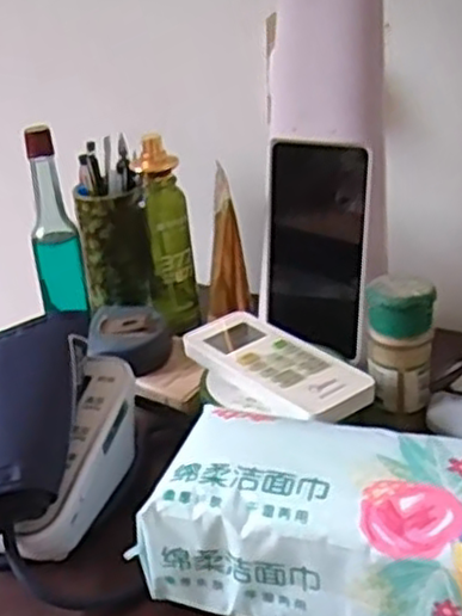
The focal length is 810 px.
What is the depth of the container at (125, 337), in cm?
61.4
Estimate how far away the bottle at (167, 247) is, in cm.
64.9
